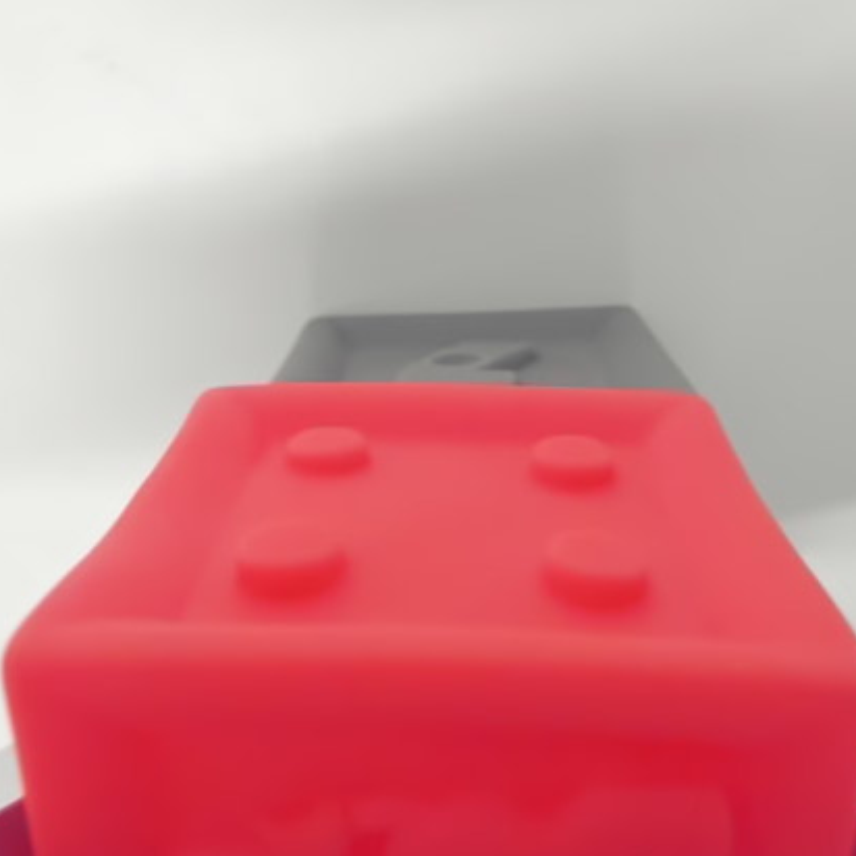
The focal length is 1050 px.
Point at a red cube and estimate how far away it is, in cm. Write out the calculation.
Location: (399, 636)
Edge pixels: (15, 639), (854, 639)
Size in pixels = 854 − 15 = 839 px
Actual size ≈ 5.4 cm
Distance from the camera = focal length × actual size ÷ size in pixels = 1050 × 5.4 ÷ 839 = 6.8 cm
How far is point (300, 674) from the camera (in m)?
0.066
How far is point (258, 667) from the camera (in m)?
0.066
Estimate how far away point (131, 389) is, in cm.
17.7
